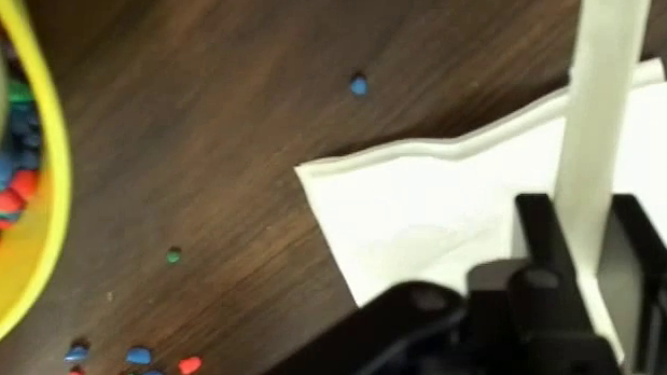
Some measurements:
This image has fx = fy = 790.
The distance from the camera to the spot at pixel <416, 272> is 28.5 centimetres.
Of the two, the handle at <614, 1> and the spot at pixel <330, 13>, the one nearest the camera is the handle at <614, 1>.
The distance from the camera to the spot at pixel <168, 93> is 24.7 centimetres.
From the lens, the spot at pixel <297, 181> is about 26.5 centimetres away.
